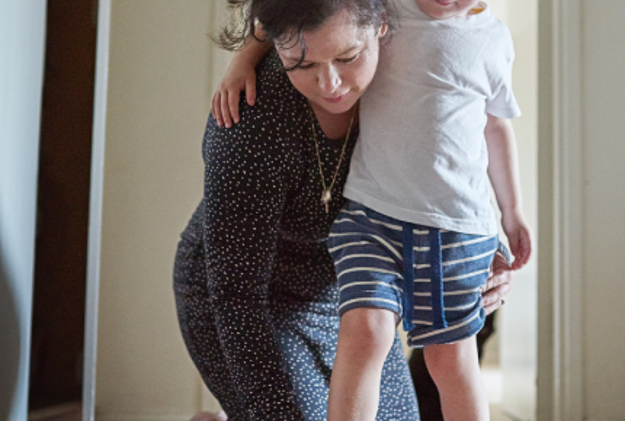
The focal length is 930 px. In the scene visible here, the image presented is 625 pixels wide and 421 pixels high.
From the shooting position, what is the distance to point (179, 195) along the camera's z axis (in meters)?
2.18

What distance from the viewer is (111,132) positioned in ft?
7.24

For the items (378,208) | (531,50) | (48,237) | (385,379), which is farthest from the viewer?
(531,50)

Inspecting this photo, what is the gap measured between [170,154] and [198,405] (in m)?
0.58

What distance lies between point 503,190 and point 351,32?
1.27 ft

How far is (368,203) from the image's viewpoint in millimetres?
1192

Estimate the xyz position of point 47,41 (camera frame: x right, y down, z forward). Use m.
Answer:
(-0.59, -0.38, 2.08)

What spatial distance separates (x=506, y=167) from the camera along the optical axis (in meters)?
1.36

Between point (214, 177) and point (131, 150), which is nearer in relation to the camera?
point (214, 177)

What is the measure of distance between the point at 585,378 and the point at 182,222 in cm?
99

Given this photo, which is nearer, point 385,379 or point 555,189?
point 385,379

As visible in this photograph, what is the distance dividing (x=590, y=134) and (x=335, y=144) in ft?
3.39

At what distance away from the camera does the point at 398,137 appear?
121cm

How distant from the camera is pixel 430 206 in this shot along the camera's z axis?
1172 millimetres

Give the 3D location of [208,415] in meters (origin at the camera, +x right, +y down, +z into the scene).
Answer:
(-0.18, 0.36, 1.64)

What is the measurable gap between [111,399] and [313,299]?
0.88 metres

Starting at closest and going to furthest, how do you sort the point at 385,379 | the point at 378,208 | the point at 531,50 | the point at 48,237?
the point at 378,208 < the point at 385,379 < the point at 48,237 < the point at 531,50

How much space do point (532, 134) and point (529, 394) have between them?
659mm

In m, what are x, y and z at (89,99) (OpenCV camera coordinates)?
(-0.49, -0.25, 2.07)

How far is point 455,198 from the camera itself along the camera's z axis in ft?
3.88

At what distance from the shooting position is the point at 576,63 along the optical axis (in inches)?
84.4

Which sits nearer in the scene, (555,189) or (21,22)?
(21,22)

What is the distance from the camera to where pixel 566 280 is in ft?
6.97
